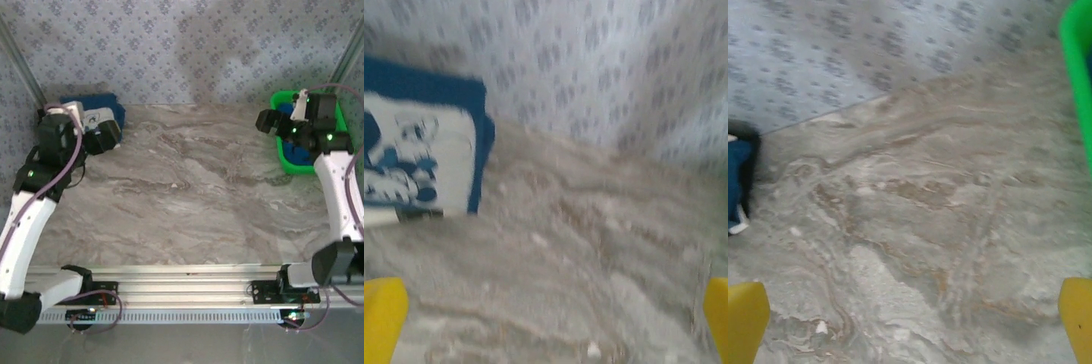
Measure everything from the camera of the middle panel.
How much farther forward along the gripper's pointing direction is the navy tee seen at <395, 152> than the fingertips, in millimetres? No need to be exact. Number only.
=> 264
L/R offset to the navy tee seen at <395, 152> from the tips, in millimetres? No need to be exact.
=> left: 190
